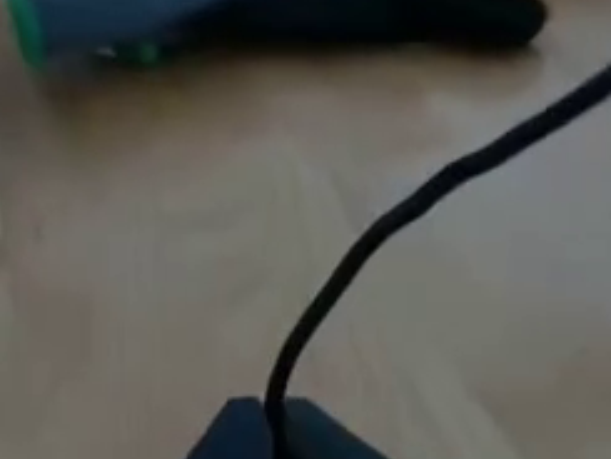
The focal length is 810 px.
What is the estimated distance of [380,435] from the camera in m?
0.160

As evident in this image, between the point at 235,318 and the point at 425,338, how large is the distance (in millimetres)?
43

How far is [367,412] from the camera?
0.539ft

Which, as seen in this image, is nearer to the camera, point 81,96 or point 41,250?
point 41,250

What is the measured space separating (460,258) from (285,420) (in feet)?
0.352

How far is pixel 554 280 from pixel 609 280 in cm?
1.1

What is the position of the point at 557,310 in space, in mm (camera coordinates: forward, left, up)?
(181, -53, -18)

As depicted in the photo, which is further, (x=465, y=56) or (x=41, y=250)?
(x=465, y=56)

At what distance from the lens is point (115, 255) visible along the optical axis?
20.9 centimetres

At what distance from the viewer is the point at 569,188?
0.691ft

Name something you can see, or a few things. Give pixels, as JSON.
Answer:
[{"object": "thin black wire", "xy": [490, 150]}, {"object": "single wire", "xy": [280, 382]}]

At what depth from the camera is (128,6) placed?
0.871 feet

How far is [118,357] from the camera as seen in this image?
0.597ft

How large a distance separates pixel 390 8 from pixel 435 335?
129 millimetres

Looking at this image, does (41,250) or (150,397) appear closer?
(150,397)

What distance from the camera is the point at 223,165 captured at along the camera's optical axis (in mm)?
235

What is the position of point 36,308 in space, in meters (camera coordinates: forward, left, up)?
(0.197, 0.068, -0.020)

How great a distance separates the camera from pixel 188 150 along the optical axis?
242mm
